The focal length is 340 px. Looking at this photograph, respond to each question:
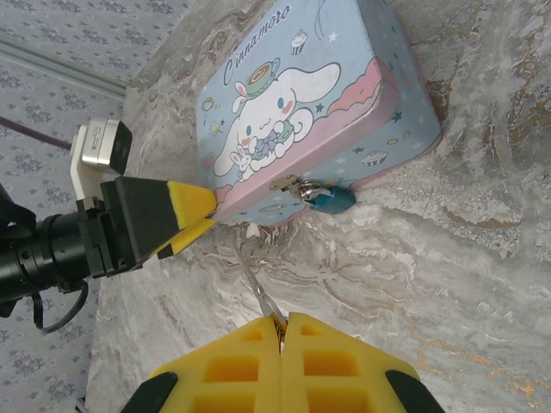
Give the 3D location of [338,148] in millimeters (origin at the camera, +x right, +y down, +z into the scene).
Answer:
(34, -32, 184)

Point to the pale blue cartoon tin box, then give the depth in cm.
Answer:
[297, 95], 19.5 cm

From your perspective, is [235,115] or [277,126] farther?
[235,115]

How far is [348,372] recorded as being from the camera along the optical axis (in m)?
0.070

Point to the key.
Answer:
(257, 291)

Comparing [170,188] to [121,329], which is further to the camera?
[121,329]

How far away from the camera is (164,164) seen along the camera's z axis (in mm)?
549

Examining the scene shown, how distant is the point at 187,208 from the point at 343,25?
0.149 meters

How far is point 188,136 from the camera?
496 mm

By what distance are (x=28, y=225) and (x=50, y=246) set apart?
0.074ft

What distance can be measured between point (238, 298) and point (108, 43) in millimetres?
650

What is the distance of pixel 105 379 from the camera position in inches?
23.38

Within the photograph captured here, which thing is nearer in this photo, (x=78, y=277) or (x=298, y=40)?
(x=298, y=40)

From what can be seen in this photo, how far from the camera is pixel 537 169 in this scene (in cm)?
17.0

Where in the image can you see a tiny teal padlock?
(332, 201)

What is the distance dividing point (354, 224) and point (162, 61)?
569 mm

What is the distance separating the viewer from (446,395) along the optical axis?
182 millimetres

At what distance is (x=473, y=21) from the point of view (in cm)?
20.7

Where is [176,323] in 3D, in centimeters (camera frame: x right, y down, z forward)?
(-12.8, 15.1, 42.8)

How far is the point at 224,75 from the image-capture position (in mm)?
269
